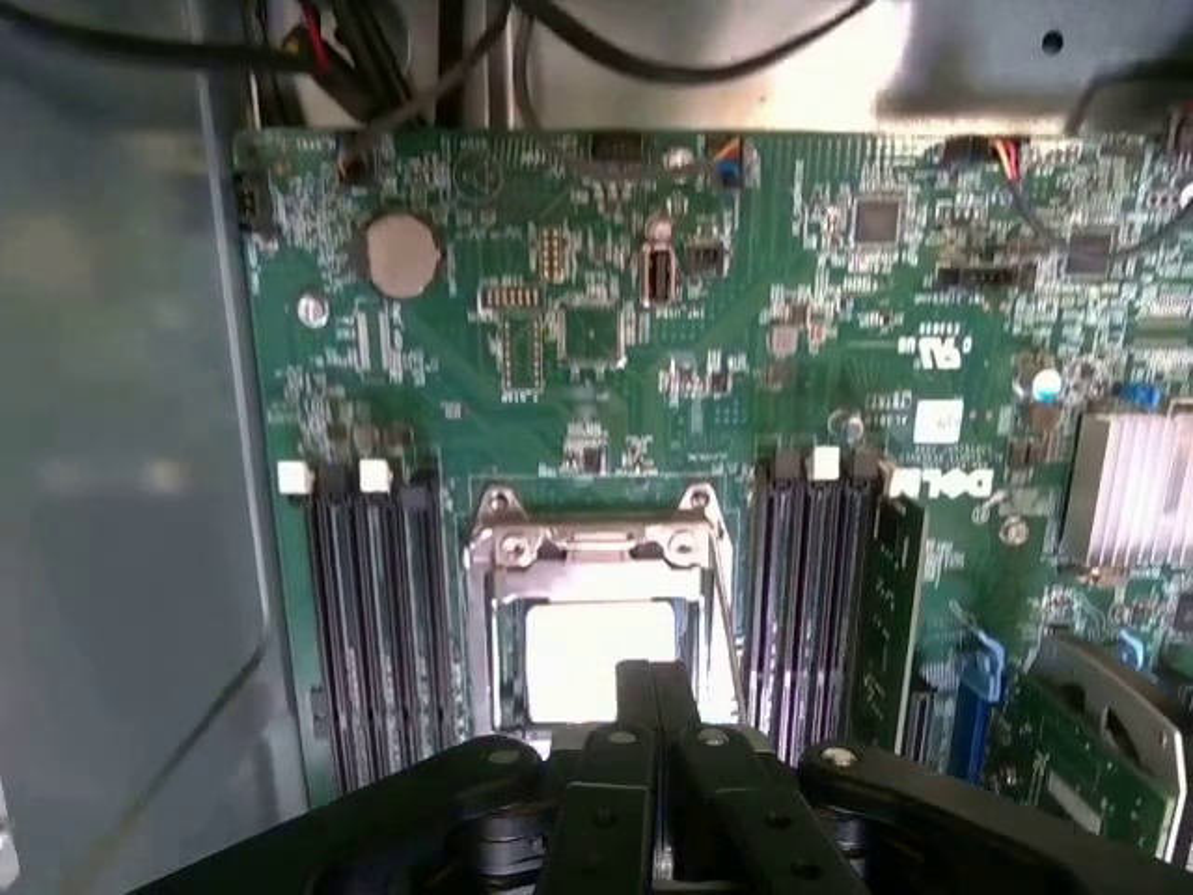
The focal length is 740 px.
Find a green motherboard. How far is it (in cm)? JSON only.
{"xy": [548, 334], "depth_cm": 19.6}
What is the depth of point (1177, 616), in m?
0.224
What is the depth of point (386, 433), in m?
0.201
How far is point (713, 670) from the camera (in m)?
0.219
